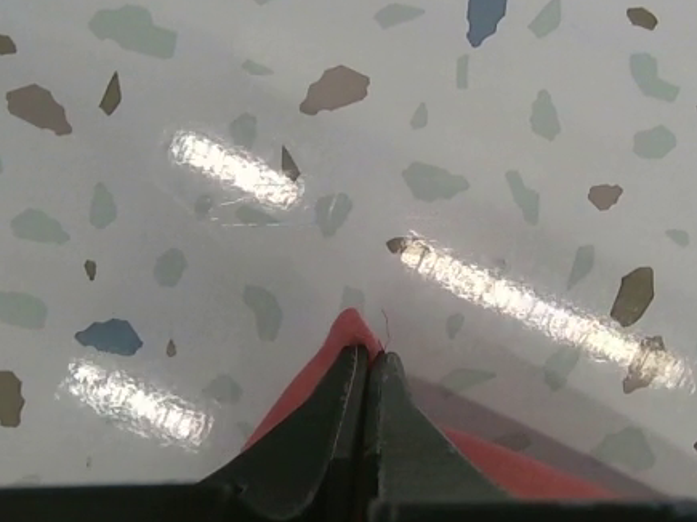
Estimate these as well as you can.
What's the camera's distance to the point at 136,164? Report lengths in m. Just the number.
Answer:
0.197
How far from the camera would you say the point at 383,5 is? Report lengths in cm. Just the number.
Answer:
19.3
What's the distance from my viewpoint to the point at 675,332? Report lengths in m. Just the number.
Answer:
0.195
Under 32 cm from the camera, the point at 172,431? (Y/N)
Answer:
Y
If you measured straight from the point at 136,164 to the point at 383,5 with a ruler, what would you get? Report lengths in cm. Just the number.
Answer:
9.0
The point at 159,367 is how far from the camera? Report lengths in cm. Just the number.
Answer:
20.0
